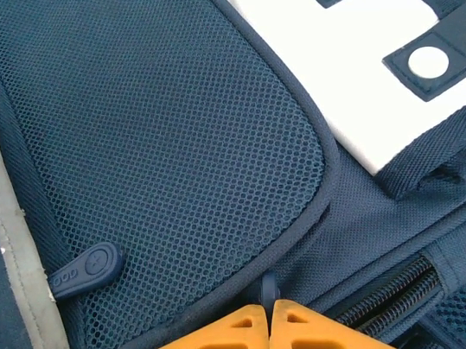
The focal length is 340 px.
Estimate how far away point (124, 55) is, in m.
0.139
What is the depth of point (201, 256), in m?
0.106
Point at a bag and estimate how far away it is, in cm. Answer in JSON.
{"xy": [160, 138], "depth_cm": 12.3}
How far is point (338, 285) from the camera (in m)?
0.108
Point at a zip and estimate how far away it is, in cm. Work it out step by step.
Location: (391, 301)
Edge pixels: (380, 287), (401, 316)
Apparent size = √((401 − 380)² + (316 − 287)²) = 36 px
Real size ≈ 1.1 cm
Depth = focal length × real size ÷ apparent size = 340 × 1.1 ÷ 36 = 10.4 cm
